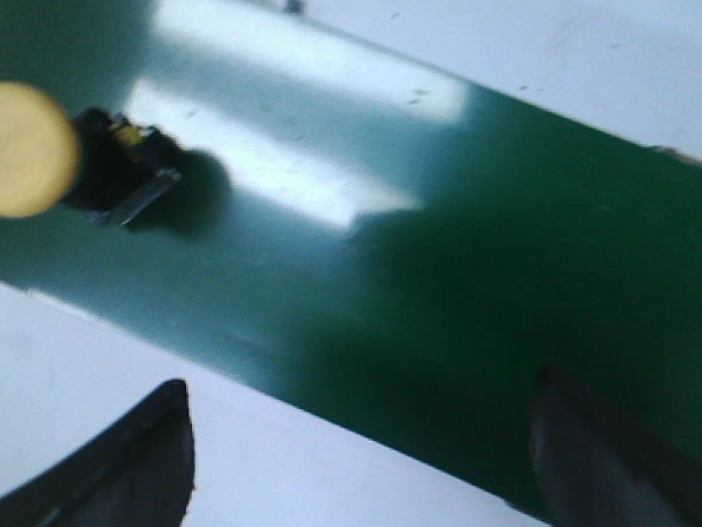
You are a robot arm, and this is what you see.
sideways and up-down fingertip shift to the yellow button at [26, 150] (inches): left: 3.6; up: 1.7
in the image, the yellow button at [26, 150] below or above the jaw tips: above
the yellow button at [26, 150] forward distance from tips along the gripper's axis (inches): 2.4
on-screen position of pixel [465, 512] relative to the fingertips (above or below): below
